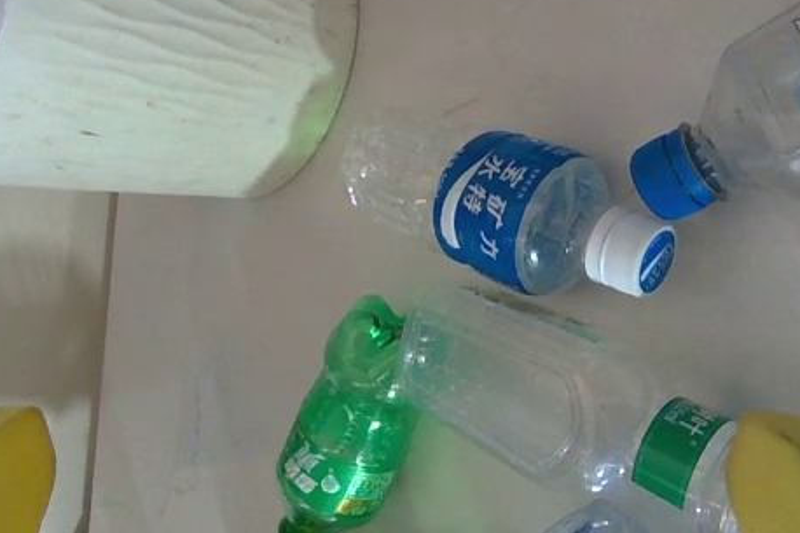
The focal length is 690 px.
| in-plane offset from the gripper axis to the green bottle at 348,451 | Left: 19 mm and down: 188 mm. |
| forward reach from the jaw tips to the blue cap marked FIJI at 673,177 | 149 mm. |
| the blue cap marked FIJI at 673,177 horizontal side vs hand | Right. |
| the crushed blue-label bottle at 516,208 left or right of hand | Right. |
| axial distance tip to the crushed blue-label bottle at 516,208 | 164 mm. |
